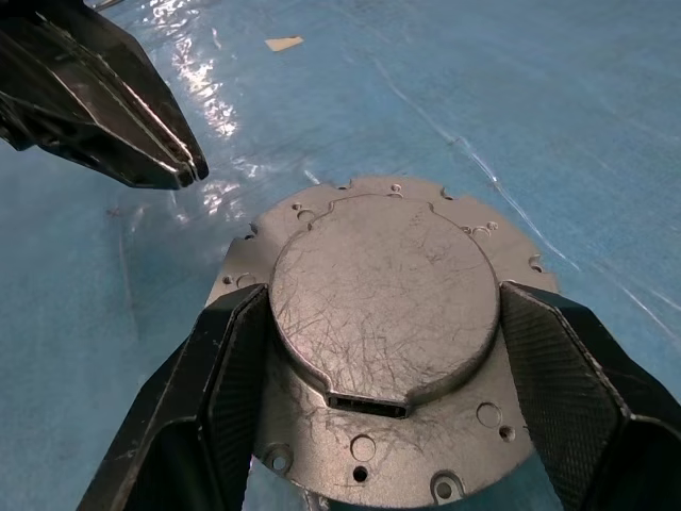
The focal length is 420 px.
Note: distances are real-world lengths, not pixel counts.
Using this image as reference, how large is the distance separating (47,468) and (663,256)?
0.769 feet

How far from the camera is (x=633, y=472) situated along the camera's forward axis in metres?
0.060

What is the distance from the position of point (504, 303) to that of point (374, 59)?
235 mm

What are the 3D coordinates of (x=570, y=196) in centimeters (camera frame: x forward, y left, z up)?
(17.6, -9.8, 2.6)

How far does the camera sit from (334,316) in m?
0.092

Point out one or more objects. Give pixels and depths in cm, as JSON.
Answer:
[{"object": "lid", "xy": [383, 299], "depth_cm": 9.4}]

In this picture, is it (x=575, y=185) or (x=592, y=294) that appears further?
(x=575, y=185)

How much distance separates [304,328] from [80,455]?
120 mm

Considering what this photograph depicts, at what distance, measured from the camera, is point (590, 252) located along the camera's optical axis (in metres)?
0.158

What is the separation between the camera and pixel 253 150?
0.806 ft

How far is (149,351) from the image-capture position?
173 millimetres

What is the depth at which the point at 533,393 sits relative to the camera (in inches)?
3.23

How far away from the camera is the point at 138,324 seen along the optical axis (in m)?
0.183

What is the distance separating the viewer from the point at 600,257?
0.155m

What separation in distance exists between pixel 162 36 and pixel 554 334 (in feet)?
1.411

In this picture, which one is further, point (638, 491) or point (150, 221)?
point (150, 221)

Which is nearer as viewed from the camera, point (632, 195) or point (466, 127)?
point (632, 195)

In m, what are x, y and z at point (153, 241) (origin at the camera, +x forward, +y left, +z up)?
(0.214, 0.093, 0.009)
